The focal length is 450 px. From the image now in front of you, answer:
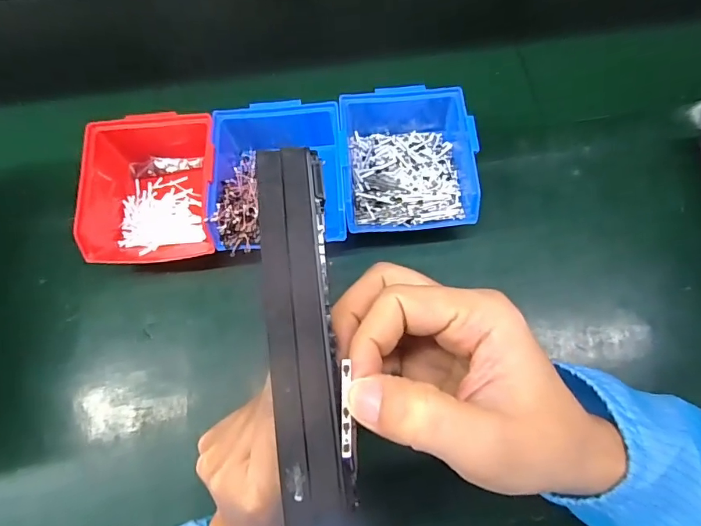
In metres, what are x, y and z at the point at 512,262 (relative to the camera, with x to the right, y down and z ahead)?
(0.161, -0.001, 0.441)

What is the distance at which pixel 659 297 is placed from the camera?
1.358ft

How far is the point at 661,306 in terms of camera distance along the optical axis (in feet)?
1.35

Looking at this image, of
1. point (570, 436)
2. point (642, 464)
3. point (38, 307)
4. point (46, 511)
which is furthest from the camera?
point (38, 307)

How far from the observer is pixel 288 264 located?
19.0 cm

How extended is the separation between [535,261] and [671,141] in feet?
0.67

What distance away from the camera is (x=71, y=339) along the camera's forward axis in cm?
44.6

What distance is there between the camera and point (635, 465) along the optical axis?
20.0 cm

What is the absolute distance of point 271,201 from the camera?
7.67 inches

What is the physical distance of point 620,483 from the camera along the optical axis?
0.20 metres

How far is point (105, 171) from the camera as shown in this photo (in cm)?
48.2

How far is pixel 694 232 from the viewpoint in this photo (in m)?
0.42

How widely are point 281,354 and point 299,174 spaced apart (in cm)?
7.6

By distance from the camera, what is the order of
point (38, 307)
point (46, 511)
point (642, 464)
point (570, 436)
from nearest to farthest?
point (570, 436), point (642, 464), point (46, 511), point (38, 307)

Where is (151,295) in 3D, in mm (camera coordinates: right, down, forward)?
(-191, 32, 453)

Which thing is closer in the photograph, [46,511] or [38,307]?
[46,511]

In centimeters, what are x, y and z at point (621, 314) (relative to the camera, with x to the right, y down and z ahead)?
(25.6, 4.9, 41.4)

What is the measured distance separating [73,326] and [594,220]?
0.52m

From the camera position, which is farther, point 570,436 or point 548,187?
point 548,187

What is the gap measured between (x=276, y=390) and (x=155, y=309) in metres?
0.31

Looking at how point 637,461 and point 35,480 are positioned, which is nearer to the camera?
point 637,461

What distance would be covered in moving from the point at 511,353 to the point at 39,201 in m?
0.49

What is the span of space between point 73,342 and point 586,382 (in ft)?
1.44
